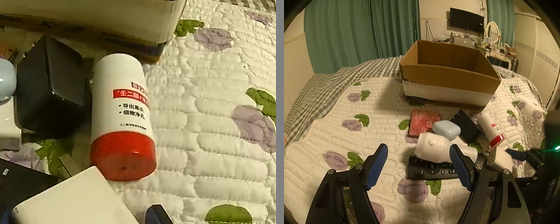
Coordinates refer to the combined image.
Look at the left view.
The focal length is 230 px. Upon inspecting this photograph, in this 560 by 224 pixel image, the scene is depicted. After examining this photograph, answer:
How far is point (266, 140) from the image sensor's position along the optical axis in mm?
159

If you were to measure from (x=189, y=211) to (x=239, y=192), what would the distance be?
38mm

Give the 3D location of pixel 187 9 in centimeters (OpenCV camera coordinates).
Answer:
(6.7, -12.5, 26.4)

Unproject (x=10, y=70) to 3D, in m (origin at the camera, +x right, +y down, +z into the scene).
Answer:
(-0.089, -0.033, 0.147)

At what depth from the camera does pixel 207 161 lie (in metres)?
0.143

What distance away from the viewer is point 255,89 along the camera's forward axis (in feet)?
0.628

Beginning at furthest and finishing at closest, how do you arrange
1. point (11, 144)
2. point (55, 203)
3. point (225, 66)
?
point (225, 66), point (11, 144), point (55, 203)

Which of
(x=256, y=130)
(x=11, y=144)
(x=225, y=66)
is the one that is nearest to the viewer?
(x=11, y=144)

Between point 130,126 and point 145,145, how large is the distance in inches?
0.48

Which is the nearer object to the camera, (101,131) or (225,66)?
(101,131)

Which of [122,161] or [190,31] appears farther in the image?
[190,31]

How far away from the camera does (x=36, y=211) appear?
0.268ft

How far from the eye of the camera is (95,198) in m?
0.097

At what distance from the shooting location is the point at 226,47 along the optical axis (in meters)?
0.226

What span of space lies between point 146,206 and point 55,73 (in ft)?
0.317

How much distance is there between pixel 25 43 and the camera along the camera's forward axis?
0.198 metres

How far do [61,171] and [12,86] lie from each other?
0.068 meters

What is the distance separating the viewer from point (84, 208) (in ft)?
0.301

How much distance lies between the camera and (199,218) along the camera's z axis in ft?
0.400

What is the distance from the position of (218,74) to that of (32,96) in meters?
0.152

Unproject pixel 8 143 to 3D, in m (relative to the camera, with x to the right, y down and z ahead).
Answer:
(-0.084, 0.019, 0.134)

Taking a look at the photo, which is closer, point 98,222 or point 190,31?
point 98,222

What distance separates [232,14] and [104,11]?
0.635ft
